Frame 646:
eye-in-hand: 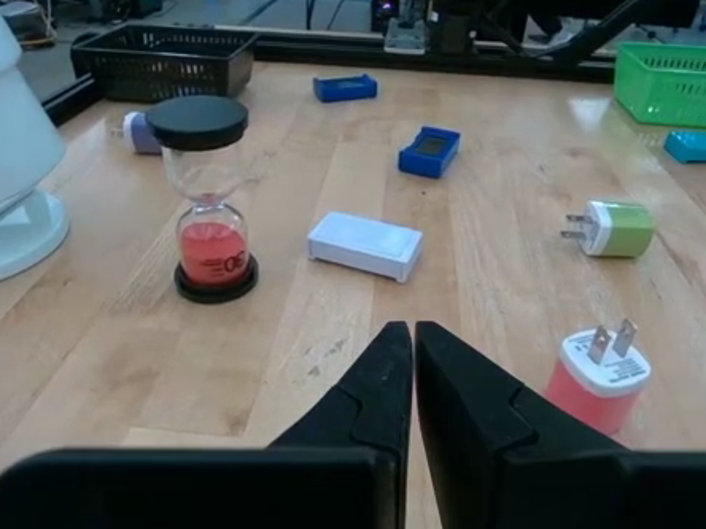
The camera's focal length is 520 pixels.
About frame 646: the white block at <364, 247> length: 6 centimetres
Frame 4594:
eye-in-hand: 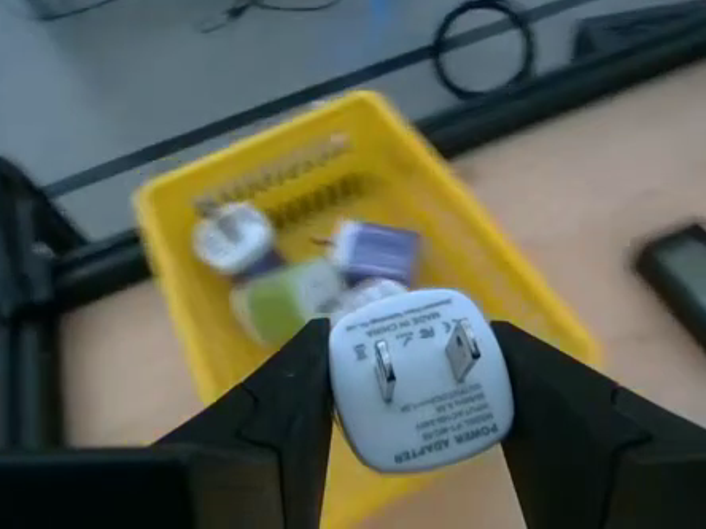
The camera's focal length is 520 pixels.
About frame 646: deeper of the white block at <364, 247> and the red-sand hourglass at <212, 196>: the white block
